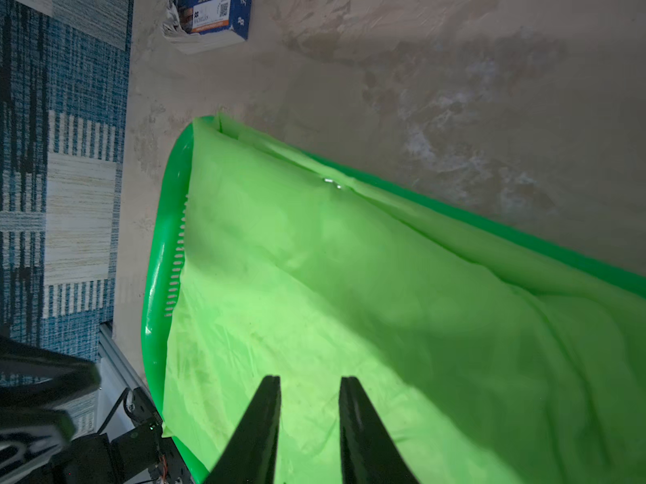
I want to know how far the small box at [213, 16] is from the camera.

301 mm

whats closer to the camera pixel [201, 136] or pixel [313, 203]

pixel [313, 203]

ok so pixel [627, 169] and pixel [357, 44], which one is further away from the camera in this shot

pixel [357, 44]

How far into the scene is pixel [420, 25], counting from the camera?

206 mm

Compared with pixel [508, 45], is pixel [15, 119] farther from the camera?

yes

